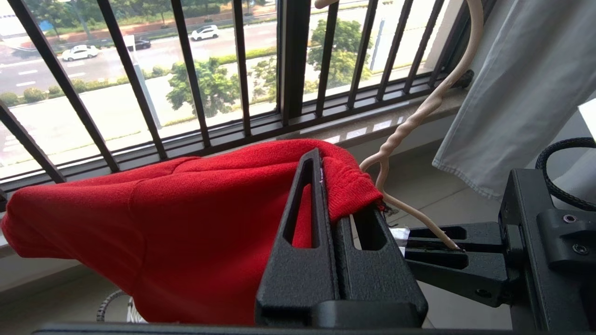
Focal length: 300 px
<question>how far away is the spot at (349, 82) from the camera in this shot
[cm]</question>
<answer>around 106.1 cm</answer>
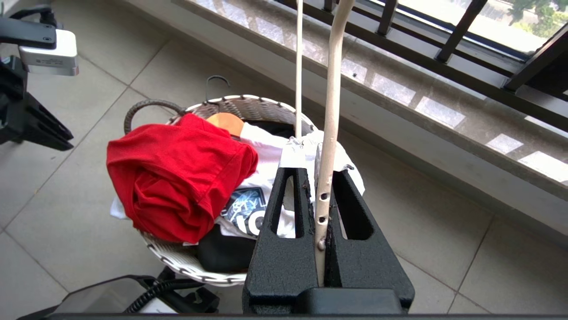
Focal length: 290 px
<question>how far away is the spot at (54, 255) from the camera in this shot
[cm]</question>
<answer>around 85.4 cm</answer>
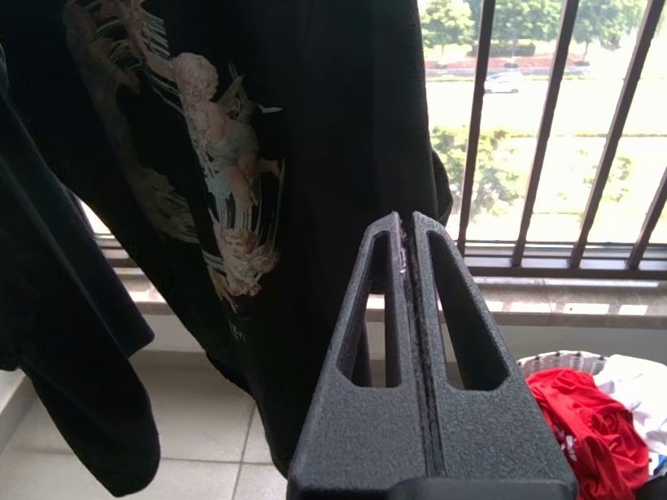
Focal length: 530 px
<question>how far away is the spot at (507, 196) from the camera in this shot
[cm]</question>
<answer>around 107.6 cm</answer>
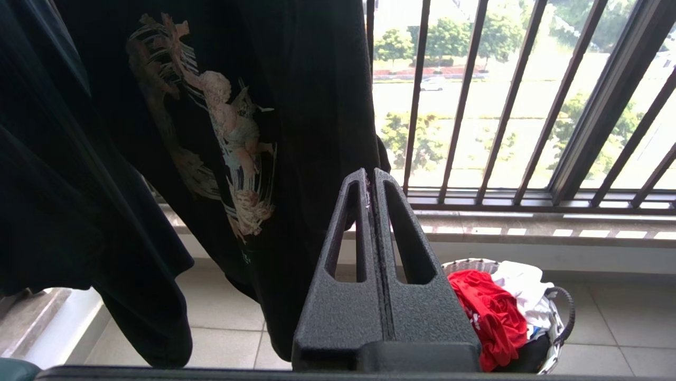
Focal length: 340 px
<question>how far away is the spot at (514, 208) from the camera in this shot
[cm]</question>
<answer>around 113.2 cm</answer>
